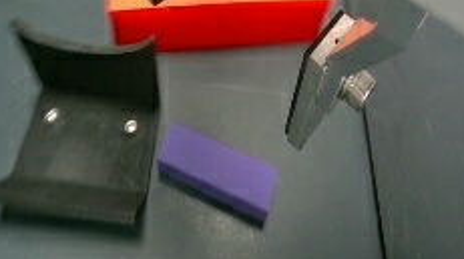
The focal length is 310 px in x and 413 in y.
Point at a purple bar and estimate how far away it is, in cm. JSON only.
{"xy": [242, 181], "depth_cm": 26.4}
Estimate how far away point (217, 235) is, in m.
0.26
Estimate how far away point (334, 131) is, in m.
0.31
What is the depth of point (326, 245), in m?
0.27
